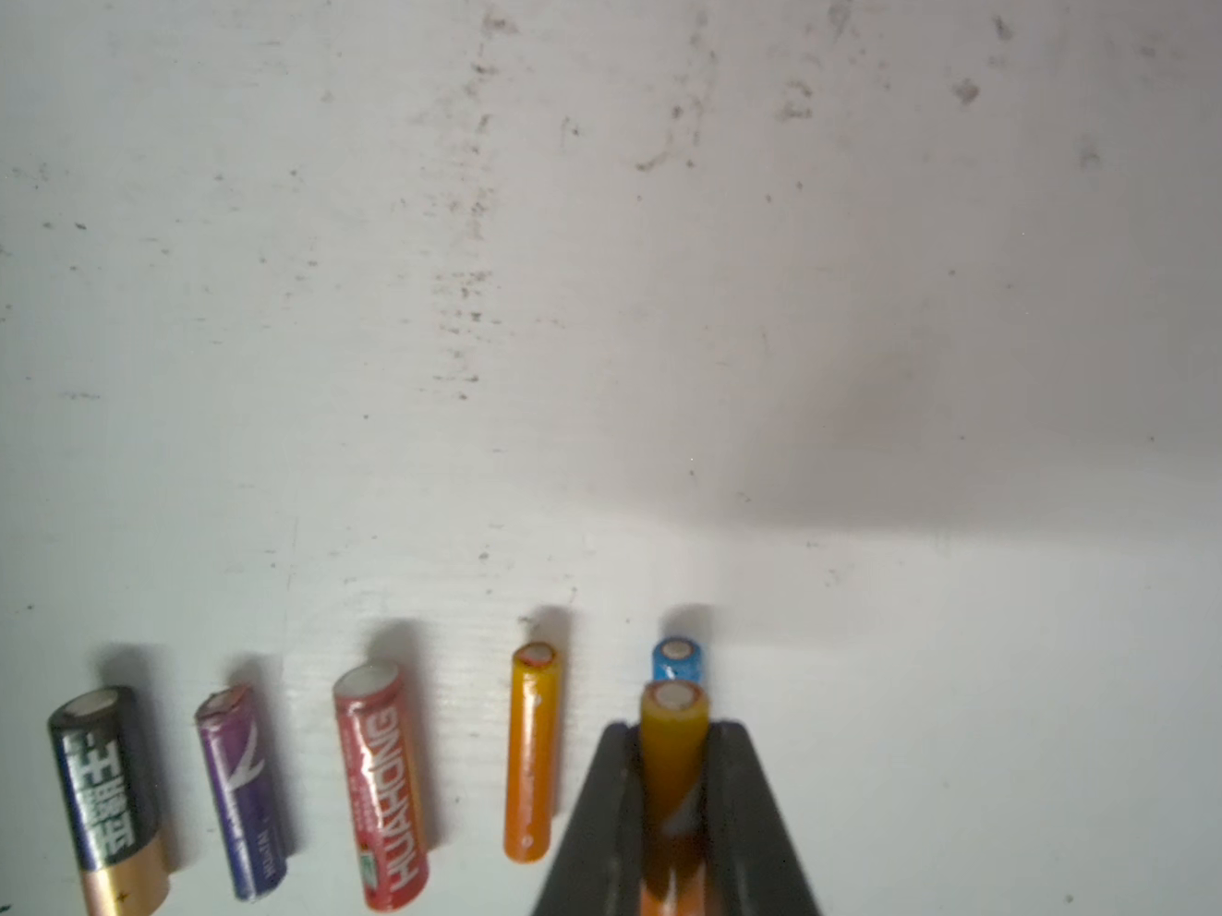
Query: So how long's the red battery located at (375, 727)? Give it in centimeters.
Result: 4.8
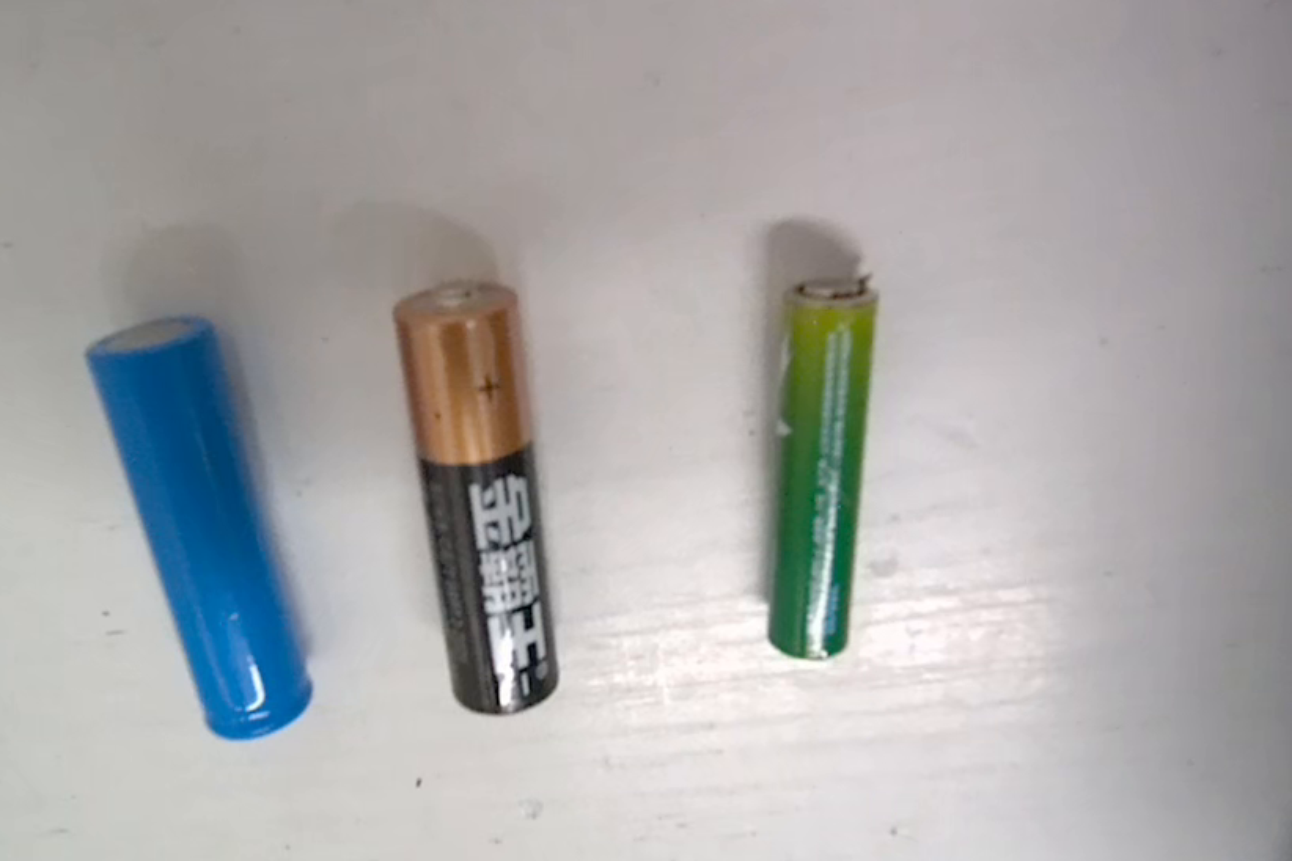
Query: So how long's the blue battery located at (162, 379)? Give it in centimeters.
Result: 4.8
